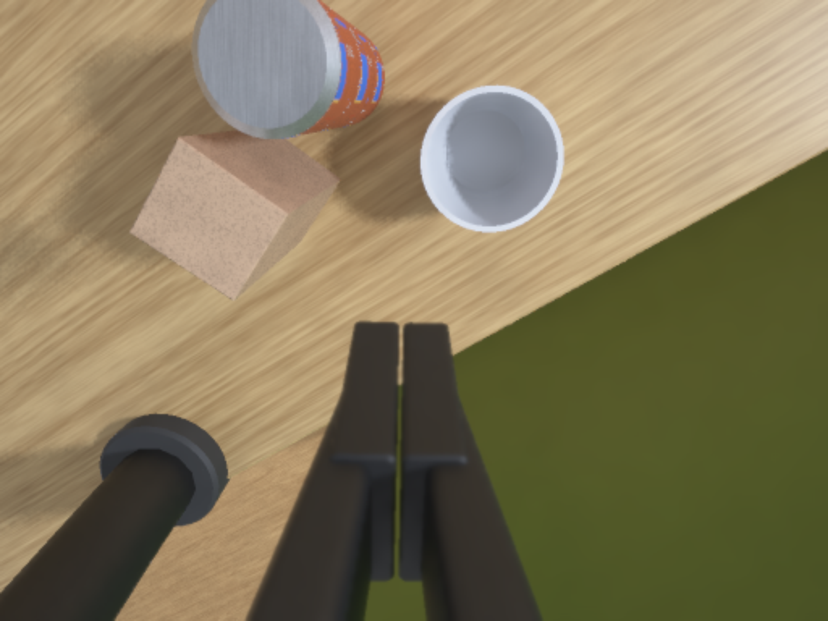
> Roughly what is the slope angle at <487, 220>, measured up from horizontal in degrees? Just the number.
85
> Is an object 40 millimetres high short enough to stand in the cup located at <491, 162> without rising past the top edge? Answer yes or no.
Yes.
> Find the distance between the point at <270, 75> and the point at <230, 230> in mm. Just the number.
69
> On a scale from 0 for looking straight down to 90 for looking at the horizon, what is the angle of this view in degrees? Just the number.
21
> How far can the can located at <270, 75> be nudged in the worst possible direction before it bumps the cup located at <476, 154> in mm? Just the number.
33
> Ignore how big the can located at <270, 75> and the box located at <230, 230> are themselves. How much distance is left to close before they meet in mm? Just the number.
21
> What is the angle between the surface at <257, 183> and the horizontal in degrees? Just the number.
89
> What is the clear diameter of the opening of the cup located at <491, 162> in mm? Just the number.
62
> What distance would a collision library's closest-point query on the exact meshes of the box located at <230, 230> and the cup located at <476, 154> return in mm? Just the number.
54
